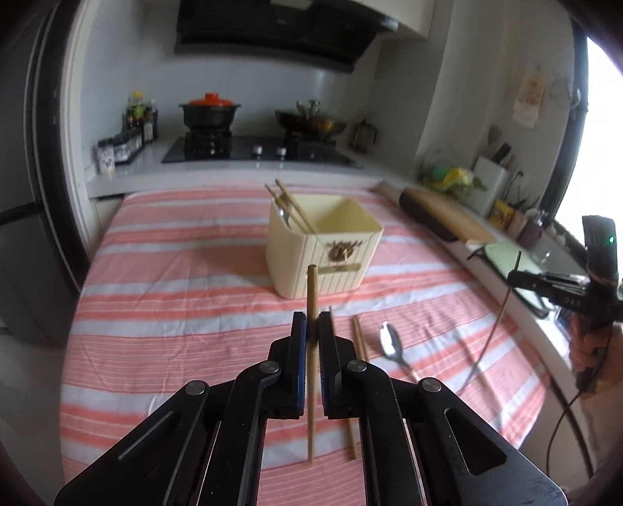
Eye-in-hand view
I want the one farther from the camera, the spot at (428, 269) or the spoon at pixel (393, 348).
spot at (428, 269)
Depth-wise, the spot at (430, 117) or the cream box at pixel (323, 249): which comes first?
cream box at pixel (323, 249)
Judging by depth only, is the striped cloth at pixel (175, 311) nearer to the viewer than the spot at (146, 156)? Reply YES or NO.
YES.
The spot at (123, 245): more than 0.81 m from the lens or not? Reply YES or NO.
NO.
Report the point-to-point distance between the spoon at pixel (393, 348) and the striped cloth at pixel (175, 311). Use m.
0.326
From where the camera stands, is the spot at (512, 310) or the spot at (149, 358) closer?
spot at (149, 358)
